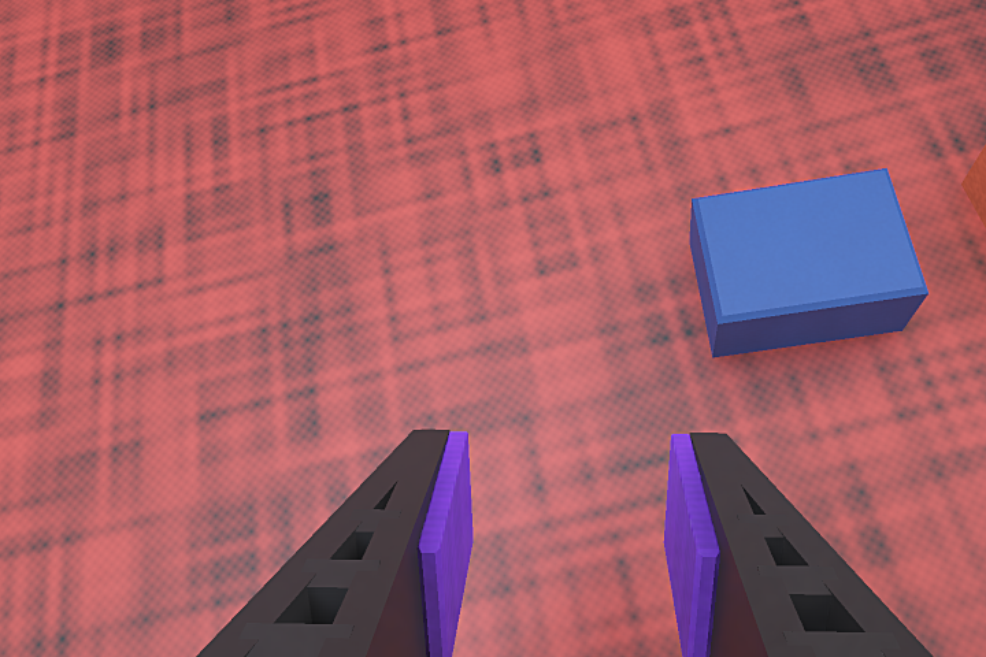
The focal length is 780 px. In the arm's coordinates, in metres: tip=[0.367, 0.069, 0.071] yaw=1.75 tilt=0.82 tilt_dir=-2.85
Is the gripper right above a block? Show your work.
Block: pixel (804, 263)
Where the gripper would land if lowered vertically: (596, 539)
Error right in the picture ≈ 0.037 m
Error up in the picture ≈ 0.044 m
Picture right, in the arm's axes = (cos(yaw), sin(yaw)) = (cos(1.75), sin(1.75)) = (-0.178, 0.984)
Picture up, in the arm's axes = (-sin(yaw), cos(yaw)) = (-0.984, -0.178)
Move = error right × picture right + error up × picture up = 0.037 × (-0.178, 0.984) + 0.044 × (-0.984, -0.178) = (-0.050, 0.029) m
New position = tip + move = (0.367, 0.069) + (-0.050, 0.029) = (0.317, 0.098) m
Distance to move = √((-0.050)² + 0.029²) = 0.058 m
Lined up (within 0.02 m)? 0.058 ≥ 0.02, so no
